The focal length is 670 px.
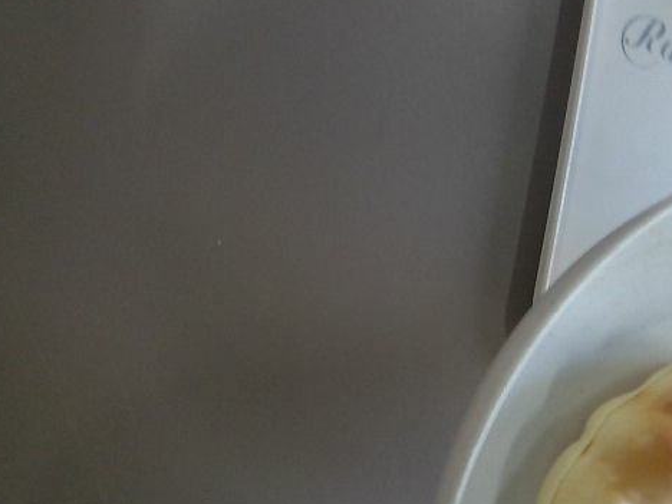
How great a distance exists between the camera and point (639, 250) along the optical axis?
0.546 feet

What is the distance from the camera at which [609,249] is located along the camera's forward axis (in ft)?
0.537

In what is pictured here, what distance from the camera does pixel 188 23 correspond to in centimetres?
27.0

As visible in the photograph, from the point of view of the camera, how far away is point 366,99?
29.3 centimetres

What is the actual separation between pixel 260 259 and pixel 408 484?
117mm

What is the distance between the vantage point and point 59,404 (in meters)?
0.247

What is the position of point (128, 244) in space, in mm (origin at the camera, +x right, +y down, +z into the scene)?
(-79, -3, 258)

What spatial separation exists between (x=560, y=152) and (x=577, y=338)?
0.179 meters

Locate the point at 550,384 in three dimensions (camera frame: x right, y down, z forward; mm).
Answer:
(54, 33, 164)

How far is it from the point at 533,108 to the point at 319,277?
0.136 meters

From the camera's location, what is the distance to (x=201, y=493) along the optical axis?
10.27 inches

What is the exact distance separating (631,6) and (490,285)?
16.9 centimetres

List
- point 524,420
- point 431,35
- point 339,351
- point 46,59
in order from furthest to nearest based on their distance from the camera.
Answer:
point 431,35 > point 339,351 > point 46,59 > point 524,420

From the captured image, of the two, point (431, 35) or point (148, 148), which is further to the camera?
point (431, 35)

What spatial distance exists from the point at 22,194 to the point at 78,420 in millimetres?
84

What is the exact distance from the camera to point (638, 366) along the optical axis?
6.80 inches

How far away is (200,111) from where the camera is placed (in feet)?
0.884

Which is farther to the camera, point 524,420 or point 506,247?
point 506,247

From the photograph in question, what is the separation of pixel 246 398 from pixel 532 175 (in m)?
0.169

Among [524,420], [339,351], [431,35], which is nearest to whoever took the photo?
[524,420]

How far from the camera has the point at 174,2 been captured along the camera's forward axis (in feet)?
0.883

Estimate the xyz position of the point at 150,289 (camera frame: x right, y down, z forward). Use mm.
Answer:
(-71, 14, 259)

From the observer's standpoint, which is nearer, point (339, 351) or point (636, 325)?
point (636, 325)
